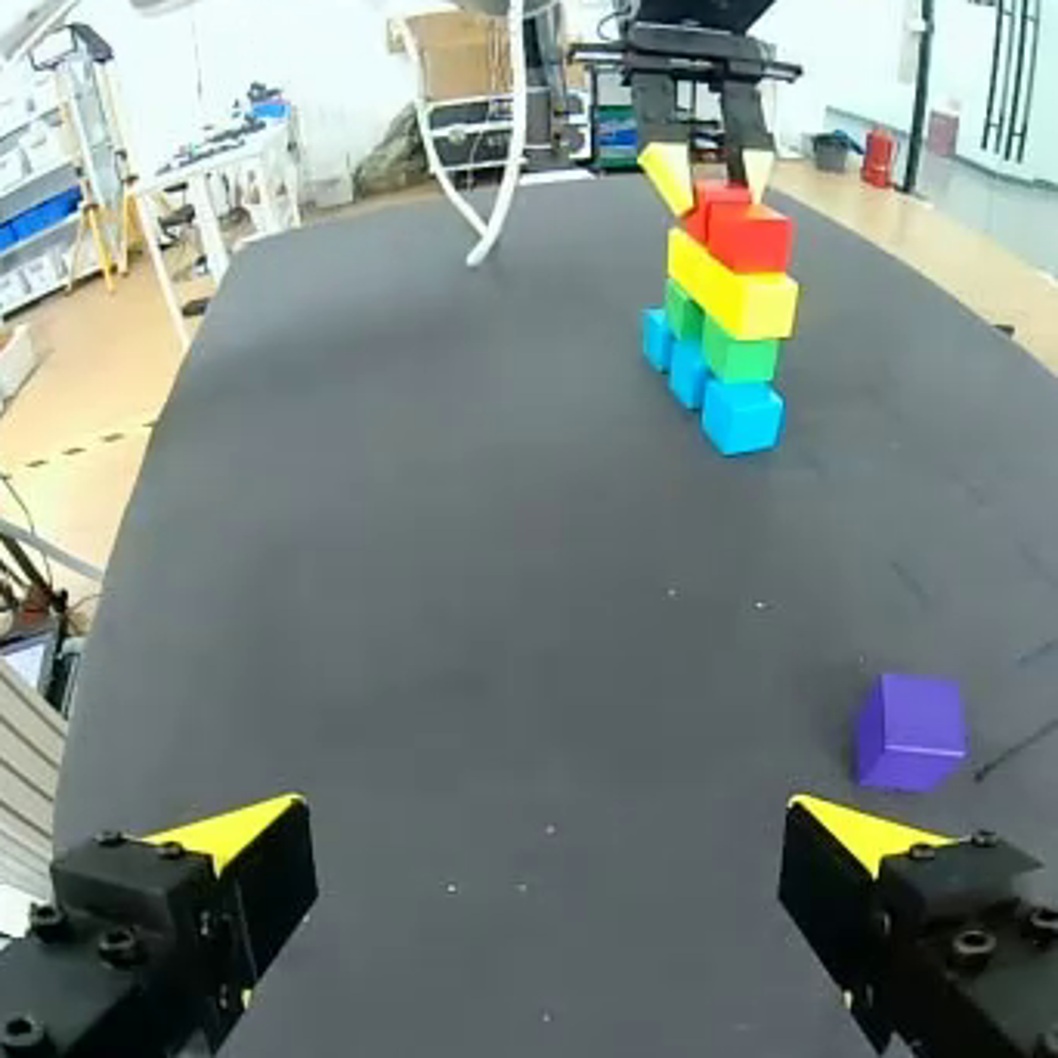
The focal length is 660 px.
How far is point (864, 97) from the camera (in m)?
3.320
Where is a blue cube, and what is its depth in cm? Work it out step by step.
Position in the image: (740, 412)
Edges: (703, 417), (781, 417)
Span in pixels = 781 - 703 = 78 px
Real span ~ 4.0 cm
Depth = focal length * real span / span in pixels = 660 * 4.0 / 78 = 33.8 cm
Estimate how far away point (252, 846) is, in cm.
8.0
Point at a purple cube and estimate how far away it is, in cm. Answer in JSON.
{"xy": [911, 737], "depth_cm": 18.3}
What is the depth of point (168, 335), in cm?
216.1
